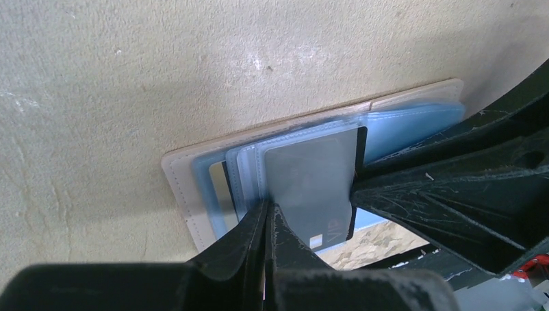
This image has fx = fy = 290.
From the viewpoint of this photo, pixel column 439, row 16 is 13.2 cm away.
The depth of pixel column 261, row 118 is 13.2 cm.
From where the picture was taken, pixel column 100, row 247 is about 14.4 cm away.
